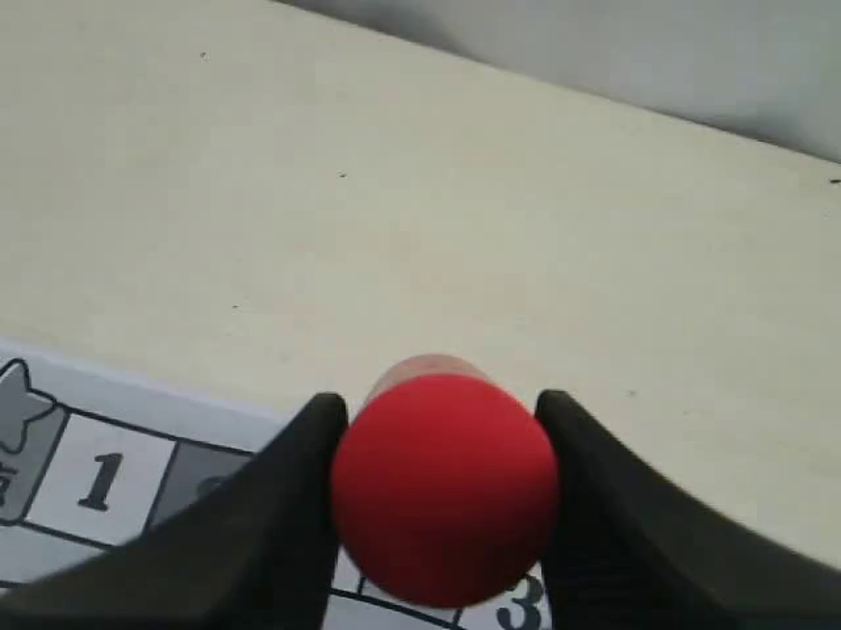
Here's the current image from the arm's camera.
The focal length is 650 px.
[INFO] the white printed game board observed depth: 26.9cm
